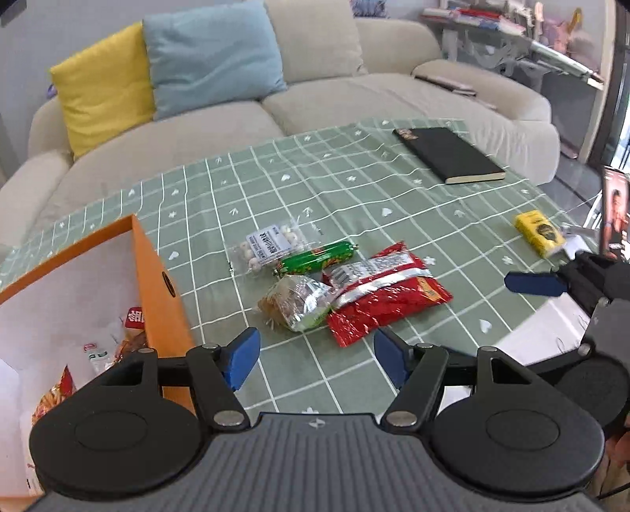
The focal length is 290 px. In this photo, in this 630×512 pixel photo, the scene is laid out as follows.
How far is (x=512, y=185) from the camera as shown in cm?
42.5

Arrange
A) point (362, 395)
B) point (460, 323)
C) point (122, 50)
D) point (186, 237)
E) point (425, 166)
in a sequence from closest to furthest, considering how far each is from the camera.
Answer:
point (362, 395)
point (460, 323)
point (186, 237)
point (425, 166)
point (122, 50)

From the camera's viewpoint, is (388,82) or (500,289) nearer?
(500,289)

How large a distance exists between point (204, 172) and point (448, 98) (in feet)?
2.486

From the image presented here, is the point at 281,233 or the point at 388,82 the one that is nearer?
the point at 281,233

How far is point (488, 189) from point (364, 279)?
305 mm

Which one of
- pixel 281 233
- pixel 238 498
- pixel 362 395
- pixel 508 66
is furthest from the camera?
pixel 508 66

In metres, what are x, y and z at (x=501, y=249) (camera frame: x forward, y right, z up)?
(0.324, 0.238, 0.017)

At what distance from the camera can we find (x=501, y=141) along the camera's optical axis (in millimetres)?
684

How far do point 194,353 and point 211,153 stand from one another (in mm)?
561

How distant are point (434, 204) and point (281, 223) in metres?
0.215

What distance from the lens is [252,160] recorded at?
51.7 centimetres

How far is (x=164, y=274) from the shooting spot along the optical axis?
25.7 centimetres

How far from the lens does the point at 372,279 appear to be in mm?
274

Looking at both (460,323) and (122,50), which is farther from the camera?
(122,50)

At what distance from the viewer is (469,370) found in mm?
85

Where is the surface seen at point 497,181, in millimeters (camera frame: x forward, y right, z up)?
(431, 318, 144)

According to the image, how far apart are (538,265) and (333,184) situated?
319 millimetres

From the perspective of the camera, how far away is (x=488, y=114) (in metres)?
0.713

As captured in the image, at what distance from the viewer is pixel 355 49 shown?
0.898 metres

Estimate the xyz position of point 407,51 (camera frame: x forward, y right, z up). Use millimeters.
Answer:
(1045, 419, 974)

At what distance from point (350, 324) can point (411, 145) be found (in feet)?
1.306

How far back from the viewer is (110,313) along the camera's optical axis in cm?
26.3
